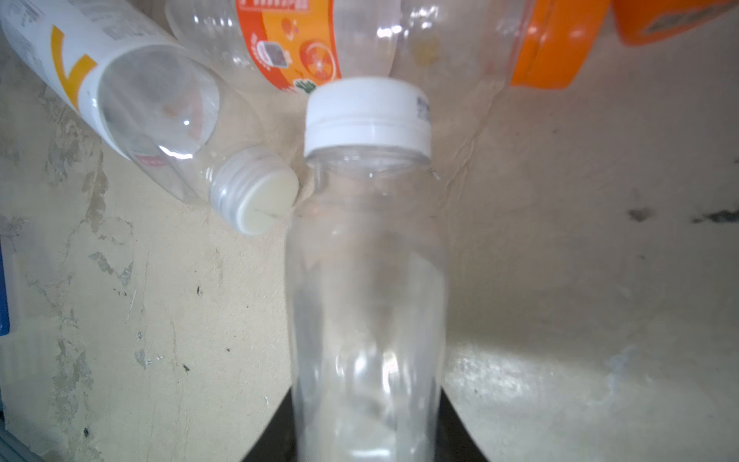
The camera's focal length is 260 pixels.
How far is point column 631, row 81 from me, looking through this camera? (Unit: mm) 97
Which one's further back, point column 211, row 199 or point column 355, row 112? point column 211, row 199
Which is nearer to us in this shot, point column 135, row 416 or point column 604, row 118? point column 604, row 118
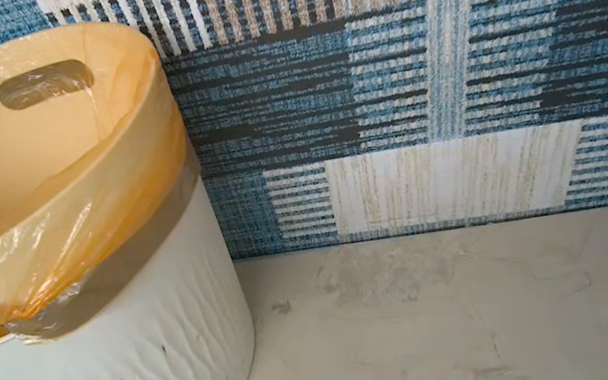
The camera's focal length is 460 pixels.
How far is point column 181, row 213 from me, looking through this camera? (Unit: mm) 297
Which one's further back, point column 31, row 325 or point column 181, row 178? point column 181, row 178
